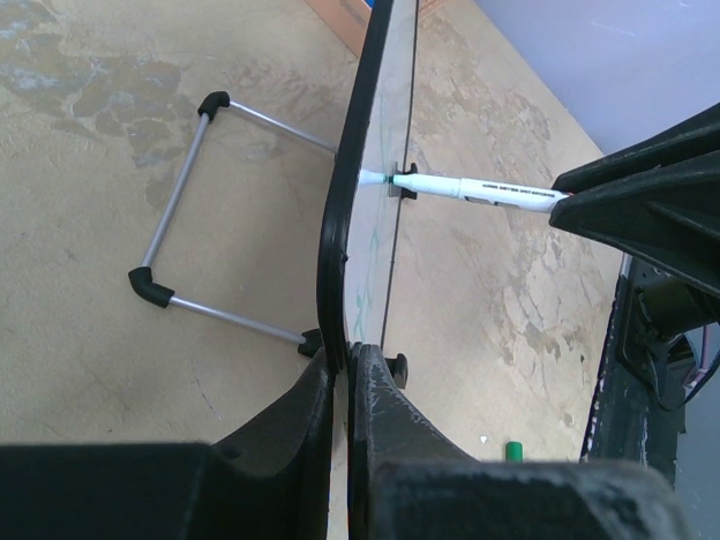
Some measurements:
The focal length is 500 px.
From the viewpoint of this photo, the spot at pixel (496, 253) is four hundred fifty-seven millimetres away.
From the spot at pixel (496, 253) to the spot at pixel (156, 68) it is three hundred thirteen millimetres.
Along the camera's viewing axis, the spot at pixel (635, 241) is two hundred two millimetres out.
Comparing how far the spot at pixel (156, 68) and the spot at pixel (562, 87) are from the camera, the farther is the spot at pixel (562, 87).
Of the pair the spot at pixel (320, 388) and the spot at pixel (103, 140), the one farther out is the spot at pixel (103, 140).
